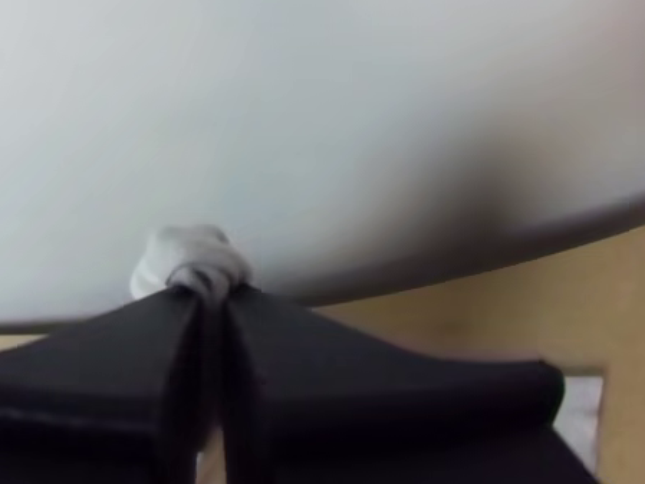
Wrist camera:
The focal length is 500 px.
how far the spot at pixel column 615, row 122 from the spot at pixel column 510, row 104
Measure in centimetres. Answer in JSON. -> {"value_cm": 11.7}
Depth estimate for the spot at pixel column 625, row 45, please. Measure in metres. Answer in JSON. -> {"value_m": 0.287}
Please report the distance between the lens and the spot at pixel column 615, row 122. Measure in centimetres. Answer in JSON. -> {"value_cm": 34.2}
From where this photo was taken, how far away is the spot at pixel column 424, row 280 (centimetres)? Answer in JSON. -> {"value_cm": 45.1}
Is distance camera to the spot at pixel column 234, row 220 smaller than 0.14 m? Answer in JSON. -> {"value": false}
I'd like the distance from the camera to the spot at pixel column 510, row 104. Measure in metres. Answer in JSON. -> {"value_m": 0.310}
